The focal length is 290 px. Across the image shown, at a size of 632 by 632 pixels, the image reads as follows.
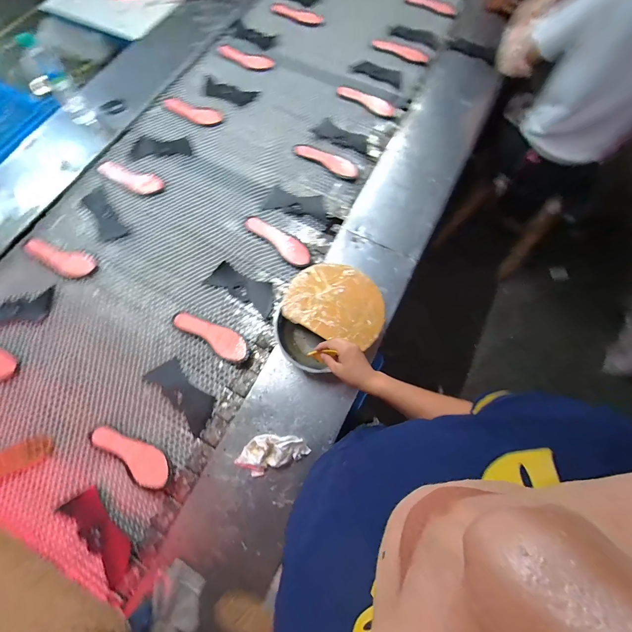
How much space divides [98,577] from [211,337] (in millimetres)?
544

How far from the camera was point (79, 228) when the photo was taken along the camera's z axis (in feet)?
2.846

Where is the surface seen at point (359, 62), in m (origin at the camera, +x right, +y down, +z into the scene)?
(0.172, -1.010, 1.162)

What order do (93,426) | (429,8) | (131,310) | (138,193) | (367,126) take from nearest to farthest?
(93,426) < (131,310) < (138,193) < (367,126) < (429,8)

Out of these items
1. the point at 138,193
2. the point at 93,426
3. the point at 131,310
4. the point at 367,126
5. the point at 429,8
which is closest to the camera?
the point at 93,426

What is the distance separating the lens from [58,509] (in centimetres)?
64.9

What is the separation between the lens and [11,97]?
3.346 ft

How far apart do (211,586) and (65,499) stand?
0.388 meters

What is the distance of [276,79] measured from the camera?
114.6 centimetres

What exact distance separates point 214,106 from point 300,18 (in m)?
0.583

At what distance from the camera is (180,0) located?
3.884 feet

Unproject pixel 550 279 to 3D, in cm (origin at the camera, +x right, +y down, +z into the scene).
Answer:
(127.6, -20.1, 159.0)

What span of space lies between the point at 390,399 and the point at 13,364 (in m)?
0.935

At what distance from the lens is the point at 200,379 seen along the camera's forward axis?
0.744 metres

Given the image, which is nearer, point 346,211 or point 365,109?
point 346,211

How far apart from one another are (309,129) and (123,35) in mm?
963

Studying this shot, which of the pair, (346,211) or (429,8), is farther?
(429,8)

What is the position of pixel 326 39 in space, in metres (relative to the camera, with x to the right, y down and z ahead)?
(0.042, -1.137, 1.203)

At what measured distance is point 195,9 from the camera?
3.862 ft

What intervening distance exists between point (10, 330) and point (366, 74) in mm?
1451

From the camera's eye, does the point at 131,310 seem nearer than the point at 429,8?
Yes

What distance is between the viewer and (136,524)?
2.113 ft

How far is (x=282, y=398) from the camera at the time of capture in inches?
27.72
